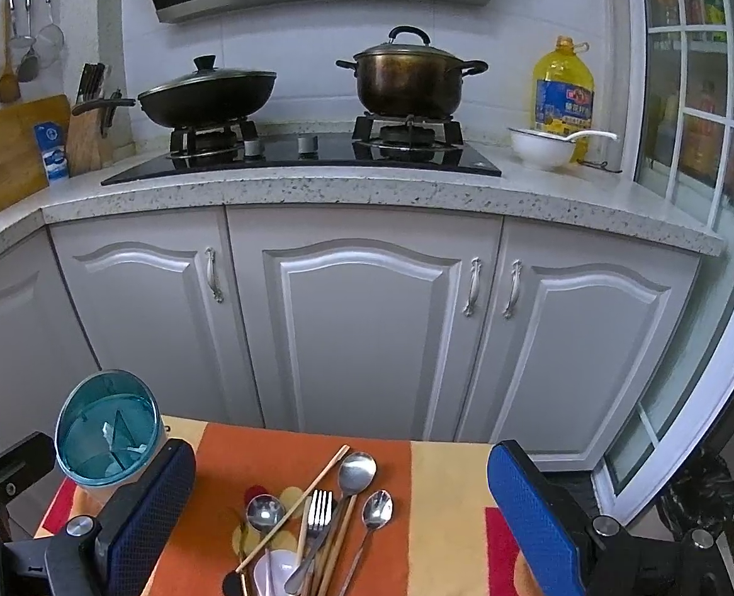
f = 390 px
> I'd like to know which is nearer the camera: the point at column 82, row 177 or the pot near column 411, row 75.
The pot near column 411, row 75.
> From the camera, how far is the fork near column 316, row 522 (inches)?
~13.6 inches.
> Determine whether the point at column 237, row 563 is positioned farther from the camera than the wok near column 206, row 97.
No.
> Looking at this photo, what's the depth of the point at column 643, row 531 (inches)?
~25.5 inches.
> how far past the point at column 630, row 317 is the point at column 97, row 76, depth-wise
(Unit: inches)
~5.5 inches.
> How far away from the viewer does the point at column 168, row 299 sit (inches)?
~27.3 inches.
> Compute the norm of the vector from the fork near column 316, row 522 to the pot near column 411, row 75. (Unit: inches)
~29.2 inches.
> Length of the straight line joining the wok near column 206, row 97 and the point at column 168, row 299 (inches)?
~16.5 inches.
